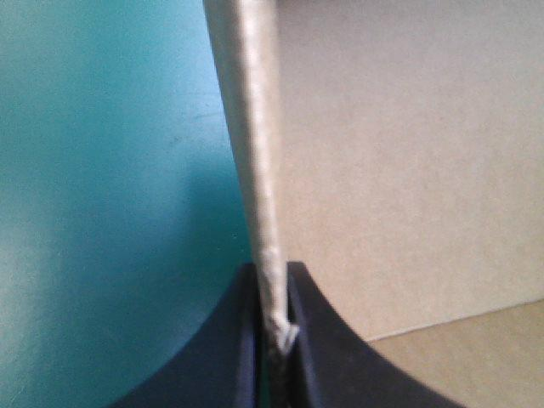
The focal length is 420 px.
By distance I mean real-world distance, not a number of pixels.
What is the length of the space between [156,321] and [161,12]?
0.709 feet

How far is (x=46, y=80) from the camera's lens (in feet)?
0.933

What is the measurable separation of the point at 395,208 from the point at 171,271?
0.538 ft

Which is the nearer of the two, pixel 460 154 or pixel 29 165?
pixel 460 154

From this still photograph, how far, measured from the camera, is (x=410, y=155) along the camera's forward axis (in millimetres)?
179

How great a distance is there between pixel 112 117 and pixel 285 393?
0.799ft

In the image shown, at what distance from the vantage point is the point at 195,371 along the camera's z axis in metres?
0.068

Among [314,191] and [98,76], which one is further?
[98,76]

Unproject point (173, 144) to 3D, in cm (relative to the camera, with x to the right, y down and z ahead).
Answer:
(-6.7, -2.7, 29.4)

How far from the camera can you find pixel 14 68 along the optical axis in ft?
0.923

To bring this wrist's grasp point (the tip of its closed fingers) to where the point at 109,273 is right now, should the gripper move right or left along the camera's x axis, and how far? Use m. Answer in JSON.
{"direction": "left", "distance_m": 0.106}

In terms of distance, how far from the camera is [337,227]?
7.15 inches

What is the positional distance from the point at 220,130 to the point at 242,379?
0.248 m

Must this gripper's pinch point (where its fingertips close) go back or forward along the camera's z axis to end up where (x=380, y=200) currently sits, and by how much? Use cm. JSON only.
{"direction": "forward", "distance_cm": 6.2}

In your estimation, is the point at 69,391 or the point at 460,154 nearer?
the point at 460,154

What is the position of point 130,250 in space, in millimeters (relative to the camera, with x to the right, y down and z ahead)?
(-92, 45, 281)

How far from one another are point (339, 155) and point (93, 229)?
182mm

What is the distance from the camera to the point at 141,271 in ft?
0.919

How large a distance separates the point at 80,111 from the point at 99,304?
0.128 meters

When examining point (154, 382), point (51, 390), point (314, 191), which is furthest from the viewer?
point (51, 390)

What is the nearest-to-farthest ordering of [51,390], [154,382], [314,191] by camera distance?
[154,382] < [314,191] < [51,390]

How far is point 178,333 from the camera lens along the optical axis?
0.279m

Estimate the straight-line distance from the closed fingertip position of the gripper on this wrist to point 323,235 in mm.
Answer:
66

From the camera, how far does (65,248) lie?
27.3cm

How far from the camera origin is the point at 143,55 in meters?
0.299

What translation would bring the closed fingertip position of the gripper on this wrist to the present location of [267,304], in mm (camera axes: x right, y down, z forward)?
(-2, -3, -22)

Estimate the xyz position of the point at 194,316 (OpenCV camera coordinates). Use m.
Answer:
(-0.050, 0.089, 0.283)
